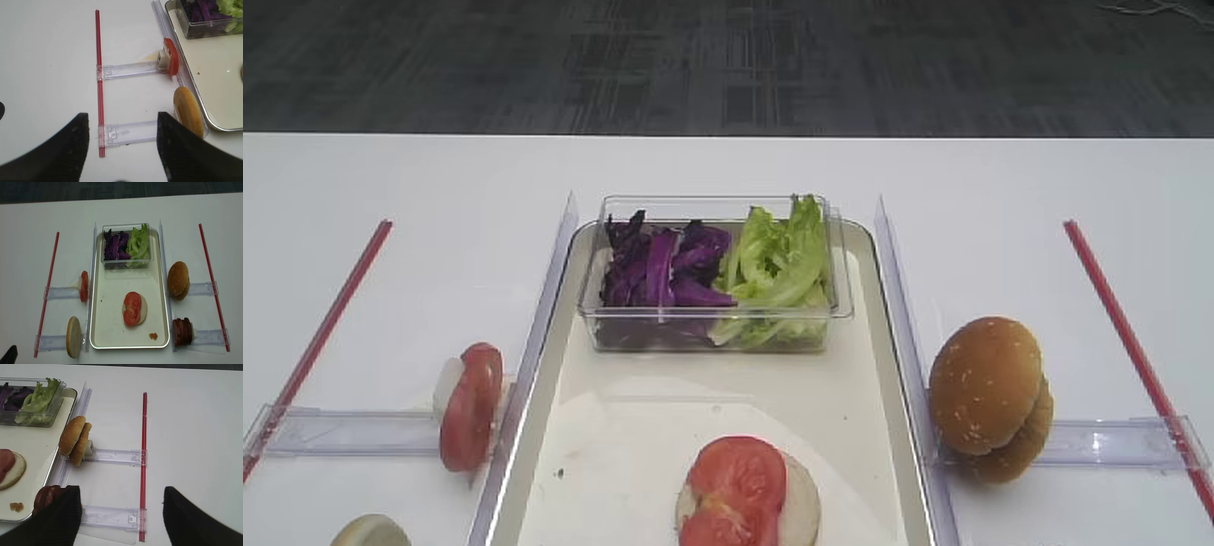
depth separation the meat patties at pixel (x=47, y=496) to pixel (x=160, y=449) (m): 0.13
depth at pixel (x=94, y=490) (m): 0.36
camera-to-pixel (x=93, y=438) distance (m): 0.44
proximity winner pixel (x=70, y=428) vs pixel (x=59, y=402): pixel (x=70, y=428)
